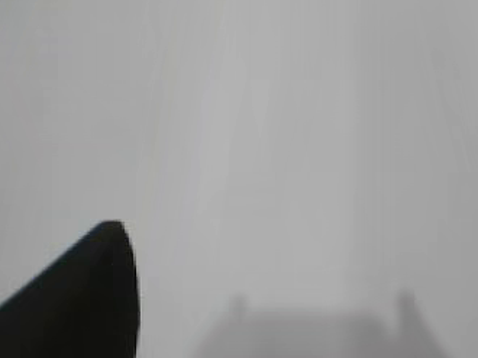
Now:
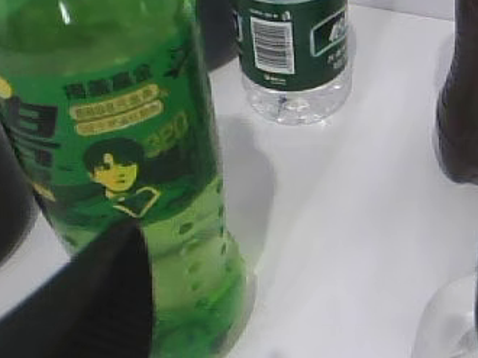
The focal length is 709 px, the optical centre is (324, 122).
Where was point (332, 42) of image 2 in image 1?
out of view
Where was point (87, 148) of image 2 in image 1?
out of view
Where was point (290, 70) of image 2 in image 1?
out of view
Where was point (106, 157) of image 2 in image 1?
out of view
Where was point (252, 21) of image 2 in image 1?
out of view
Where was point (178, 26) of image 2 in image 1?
out of view
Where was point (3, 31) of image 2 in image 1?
out of view
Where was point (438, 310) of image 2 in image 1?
out of view
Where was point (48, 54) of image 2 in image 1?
out of view
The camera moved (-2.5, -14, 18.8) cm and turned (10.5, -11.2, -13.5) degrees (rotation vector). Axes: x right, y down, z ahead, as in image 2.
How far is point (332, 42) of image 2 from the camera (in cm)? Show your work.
In image 1: out of view, so can't triangulate
Estimated depth: about 35.0 cm
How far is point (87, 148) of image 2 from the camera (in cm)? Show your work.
In image 1: out of view, so can't triangulate
Estimated depth: about 18.4 cm
